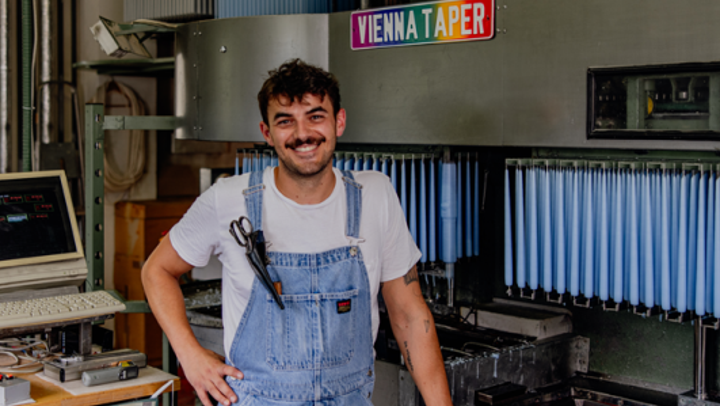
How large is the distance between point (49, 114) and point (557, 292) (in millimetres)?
3857

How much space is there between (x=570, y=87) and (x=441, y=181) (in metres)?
0.50

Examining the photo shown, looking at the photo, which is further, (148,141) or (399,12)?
(148,141)

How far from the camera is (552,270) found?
2141mm

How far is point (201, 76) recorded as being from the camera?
287 centimetres

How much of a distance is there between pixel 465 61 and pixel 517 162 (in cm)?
28

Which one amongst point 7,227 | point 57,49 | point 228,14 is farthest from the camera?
point 57,49

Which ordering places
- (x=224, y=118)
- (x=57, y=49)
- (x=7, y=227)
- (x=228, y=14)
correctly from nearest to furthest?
1. (x=7, y=227)
2. (x=224, y=118)
3. (x=228, y=14)
4. (x=57, y=49)

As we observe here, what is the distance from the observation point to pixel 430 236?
2425mm

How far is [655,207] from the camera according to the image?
1.94 metres

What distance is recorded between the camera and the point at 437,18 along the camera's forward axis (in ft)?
7.49

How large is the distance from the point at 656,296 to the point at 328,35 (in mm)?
1166

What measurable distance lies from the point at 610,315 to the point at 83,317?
135cm

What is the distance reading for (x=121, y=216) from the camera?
558cm

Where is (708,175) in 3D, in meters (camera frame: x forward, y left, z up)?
(1.90, -0.72, 0.06)

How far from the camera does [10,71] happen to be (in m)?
5.02

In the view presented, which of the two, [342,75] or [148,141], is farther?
[148,141]

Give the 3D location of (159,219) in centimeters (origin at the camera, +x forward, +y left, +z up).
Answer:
(543, 121, -10)

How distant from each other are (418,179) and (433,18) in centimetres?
44

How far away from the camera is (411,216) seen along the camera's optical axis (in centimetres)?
245

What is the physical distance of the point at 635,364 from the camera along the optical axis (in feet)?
7.44

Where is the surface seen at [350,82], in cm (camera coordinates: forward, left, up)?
(252, 3, 33)
